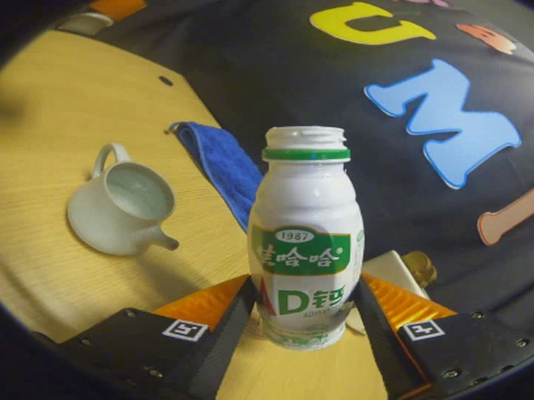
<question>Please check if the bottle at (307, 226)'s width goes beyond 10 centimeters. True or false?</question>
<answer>False</answer>
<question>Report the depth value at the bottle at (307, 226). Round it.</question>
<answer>About 9 centimeters</answer>
